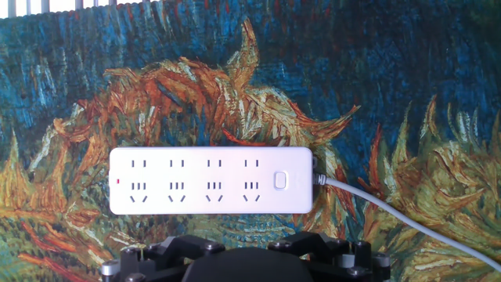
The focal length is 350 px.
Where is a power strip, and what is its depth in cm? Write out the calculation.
Location: (171, 180)
Endpoints: (109, 181), (311, 179)
Size in the image = sqrt((311 - 109)^2 + (181 - 179)^2) = 202 px
Physical size: about 22.8 cm
Depth = focal length * physical size / size in the image = 350 * 22.8 / 202 = 39.5 cm
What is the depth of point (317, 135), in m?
0.428
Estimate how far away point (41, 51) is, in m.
0.423
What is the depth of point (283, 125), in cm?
42.8
